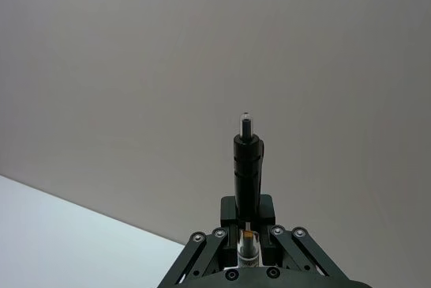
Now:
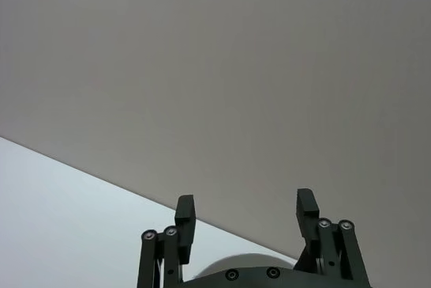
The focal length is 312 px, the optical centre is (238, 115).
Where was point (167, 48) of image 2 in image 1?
[171, 101]
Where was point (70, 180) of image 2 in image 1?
[90, 223]
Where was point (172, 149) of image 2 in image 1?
[180, 190]
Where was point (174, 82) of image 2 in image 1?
[179, 130]
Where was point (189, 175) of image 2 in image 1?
[197, 213]
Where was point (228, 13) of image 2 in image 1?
[220, 70]
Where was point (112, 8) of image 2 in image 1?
[121, 68]
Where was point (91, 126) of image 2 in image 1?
[107, 172]
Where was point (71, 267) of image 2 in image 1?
out of view
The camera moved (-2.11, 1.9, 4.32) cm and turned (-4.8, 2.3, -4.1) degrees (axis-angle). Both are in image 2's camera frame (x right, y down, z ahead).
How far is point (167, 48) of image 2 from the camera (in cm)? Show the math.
Same point in image 1: (171, 101)
Lens distortion: small
With the camera's turn undone = (171, 101) rotated by (4.8, -2.3, 4.1) degrees = (159, 69)
Shift in y = 69 - 48 = 21 px
Pixels from centre = 69 - 115 = -46 px
Depth = (focal length × move down - pixels from centre × move ahead) / shift = (312 × 1.9 - (-46) × 4.32) / 21 = (592.8 - (-198.72)) / 21 = 791.52 / 21 = 37.7 cm
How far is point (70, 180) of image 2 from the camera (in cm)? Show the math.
Same point in image 1: (90, 223)
Lens distortion: small
With the camera's turn undone = (90, 223) rotated by (4.8, -2.3, 4.1) degrees = (72, 185)
Shift in y = 185 - 180 = 5 px, too small to triangulate
Estimated depth ≈ 48.5 cm
